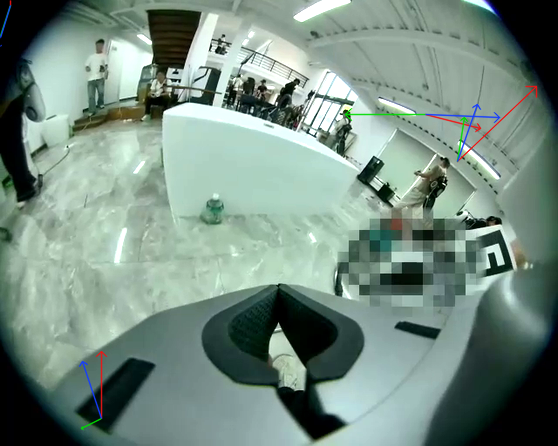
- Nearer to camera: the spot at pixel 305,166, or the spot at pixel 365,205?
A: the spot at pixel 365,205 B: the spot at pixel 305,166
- B
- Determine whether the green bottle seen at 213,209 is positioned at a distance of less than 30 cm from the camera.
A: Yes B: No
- B
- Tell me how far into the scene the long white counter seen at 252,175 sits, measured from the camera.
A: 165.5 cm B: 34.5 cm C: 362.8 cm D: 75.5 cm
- D
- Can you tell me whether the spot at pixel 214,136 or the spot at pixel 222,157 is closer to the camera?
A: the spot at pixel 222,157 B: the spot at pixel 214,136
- B
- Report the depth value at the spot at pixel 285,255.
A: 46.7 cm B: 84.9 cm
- B
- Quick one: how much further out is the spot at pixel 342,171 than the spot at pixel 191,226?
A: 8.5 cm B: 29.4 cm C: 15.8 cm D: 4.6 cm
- B
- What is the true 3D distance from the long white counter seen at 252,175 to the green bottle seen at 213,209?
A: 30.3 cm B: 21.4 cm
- A
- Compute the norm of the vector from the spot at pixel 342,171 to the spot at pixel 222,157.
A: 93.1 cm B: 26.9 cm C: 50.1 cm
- A
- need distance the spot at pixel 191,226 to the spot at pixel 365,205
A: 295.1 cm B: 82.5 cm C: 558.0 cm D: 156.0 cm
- A
